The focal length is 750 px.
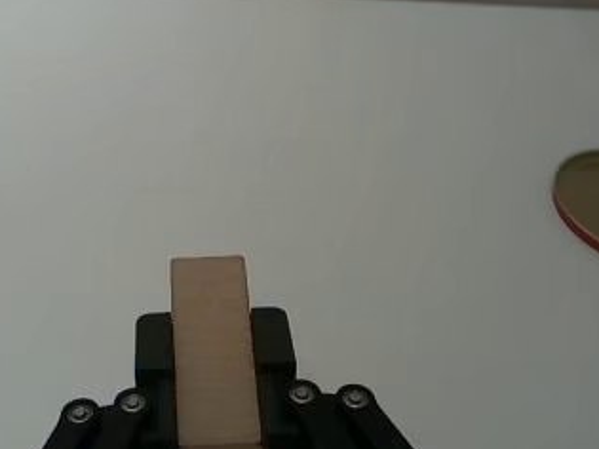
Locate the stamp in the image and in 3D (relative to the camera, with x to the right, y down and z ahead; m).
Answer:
[212,341], at (-0.019, 0.025, 0.166)

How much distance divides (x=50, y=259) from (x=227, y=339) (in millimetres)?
130

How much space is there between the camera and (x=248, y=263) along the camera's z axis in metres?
0.28

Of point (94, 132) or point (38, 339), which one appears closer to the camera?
point (38, 339)

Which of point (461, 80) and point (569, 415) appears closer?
point (569, 415)

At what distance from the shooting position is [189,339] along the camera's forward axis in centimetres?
16.6

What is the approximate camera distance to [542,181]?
0.33 metres

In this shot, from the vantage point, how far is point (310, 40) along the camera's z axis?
36.4 centimetres

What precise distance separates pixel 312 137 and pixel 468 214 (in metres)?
0.07

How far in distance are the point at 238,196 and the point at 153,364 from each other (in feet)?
0.48

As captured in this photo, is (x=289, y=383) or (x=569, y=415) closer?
(x=289, y=383)

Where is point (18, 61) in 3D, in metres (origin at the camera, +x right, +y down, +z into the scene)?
(-0.130, -0.075, 0.329)

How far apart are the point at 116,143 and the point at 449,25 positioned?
0.603 ft

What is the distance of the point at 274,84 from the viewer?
0.34 m

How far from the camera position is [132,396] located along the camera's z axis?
157 millimetres

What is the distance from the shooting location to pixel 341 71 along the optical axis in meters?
0.35

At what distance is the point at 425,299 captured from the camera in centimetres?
28.8

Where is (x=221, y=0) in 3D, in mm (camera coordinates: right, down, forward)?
(-40, -115, 374)
